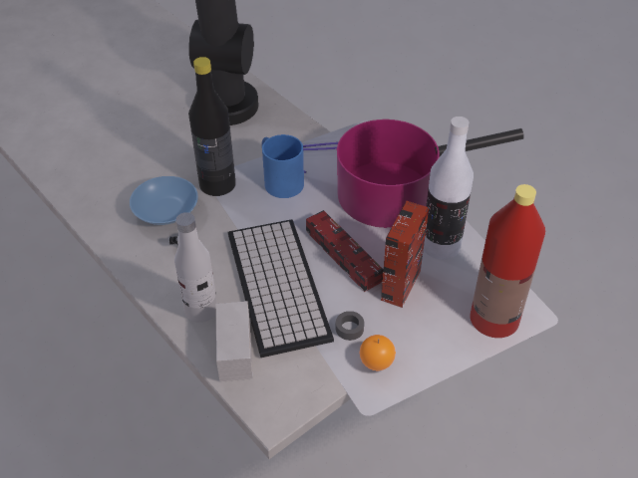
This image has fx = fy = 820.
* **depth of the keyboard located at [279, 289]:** 4.9 feet
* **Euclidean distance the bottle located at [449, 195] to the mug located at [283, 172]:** 1.2 feet
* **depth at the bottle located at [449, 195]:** 4.7 feet
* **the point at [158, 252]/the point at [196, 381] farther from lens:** the point at [196, 381]
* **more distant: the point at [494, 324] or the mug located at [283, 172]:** the mug located at [283, 172]
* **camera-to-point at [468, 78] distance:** 10.9 feet
